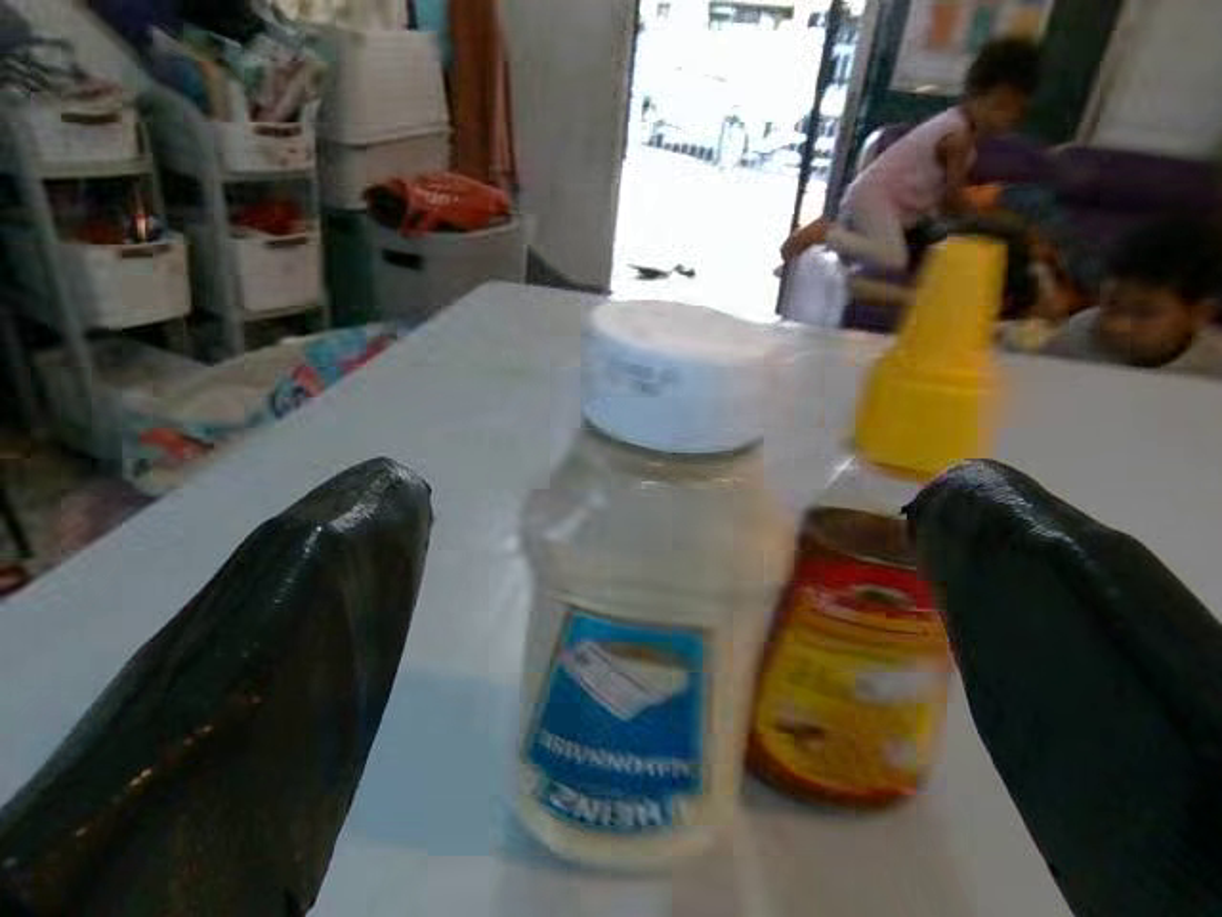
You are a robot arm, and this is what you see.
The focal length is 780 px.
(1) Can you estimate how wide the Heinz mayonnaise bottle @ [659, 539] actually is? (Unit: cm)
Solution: approx. 5.6 centimetres
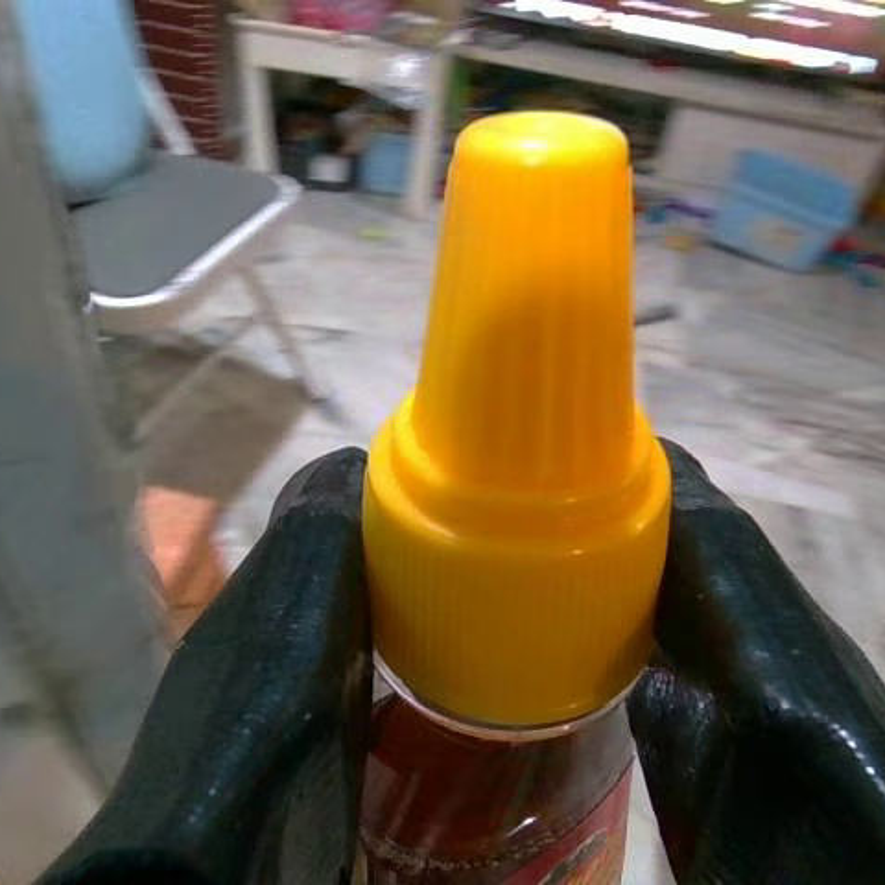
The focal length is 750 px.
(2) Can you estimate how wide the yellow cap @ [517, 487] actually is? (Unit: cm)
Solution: approx. 2.3 centimetres
